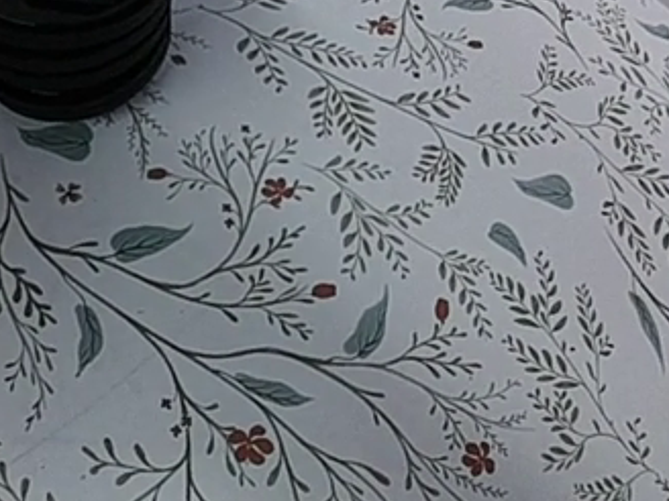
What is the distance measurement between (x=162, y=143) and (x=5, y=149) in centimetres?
6.9

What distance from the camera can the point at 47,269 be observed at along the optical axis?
0.256 metres

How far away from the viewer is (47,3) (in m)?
0.239

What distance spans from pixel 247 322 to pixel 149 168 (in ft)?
0.256

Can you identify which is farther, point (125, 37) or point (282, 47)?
point (282, 47)

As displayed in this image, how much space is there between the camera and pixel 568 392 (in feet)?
0.937

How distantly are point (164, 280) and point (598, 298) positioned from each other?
194 millimetres

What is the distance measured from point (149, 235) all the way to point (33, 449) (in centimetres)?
9.6

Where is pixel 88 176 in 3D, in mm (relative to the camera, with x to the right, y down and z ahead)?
(-102, -30, 275)

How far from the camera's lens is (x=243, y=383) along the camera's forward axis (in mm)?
257

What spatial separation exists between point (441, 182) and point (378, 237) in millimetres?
43

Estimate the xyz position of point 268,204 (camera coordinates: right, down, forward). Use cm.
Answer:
(-2.8, -1.9, 28.8)

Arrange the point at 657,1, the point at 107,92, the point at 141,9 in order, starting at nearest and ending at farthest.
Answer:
the point at 141,9
the point at 107,92
the point at 657,1

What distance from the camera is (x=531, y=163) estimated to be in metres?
0.329

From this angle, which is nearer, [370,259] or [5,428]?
[5,428]

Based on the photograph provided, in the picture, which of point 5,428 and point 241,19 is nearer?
point 5,428

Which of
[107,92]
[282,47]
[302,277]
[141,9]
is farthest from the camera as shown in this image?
[282,47]

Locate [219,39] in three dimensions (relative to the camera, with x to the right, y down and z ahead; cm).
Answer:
(-5.4, -10.0, 31.6)

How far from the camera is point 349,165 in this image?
304 mm

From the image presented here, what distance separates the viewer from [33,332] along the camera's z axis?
0.245 m

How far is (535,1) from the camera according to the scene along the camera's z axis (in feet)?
1.240

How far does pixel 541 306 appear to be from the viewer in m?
0.299

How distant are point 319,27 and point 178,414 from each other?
0.649 feet
